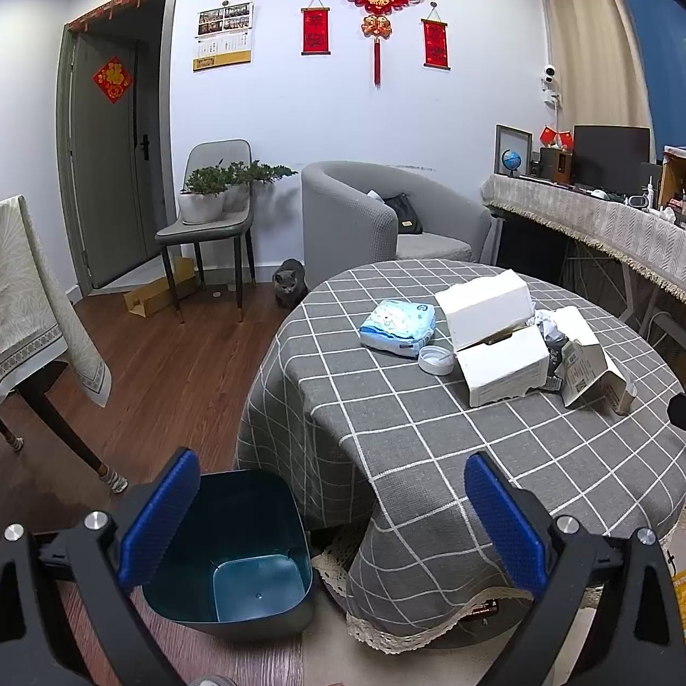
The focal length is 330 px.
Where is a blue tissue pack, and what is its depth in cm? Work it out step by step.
Position in the image: (400, 324)
Edges: (368, 317), (433, 336)
Apparent size = √((433 − 368)² + (336 − 317)²) = 68 px
Physical size ≈ 6.1 cm
Distance from the camera = focal length × physical size ÷ apparent size = 330 × 6.1 ÷ 68 = 29.6 cm
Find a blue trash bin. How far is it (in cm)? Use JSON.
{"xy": [235, 552], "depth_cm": 56.7}
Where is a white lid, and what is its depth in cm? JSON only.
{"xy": [436, 360], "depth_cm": 26.1}
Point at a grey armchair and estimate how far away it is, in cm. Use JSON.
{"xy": [375, 222], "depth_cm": 91.7}
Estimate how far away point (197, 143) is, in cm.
138.8
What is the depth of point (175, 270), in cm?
172.0
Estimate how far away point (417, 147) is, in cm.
143.1
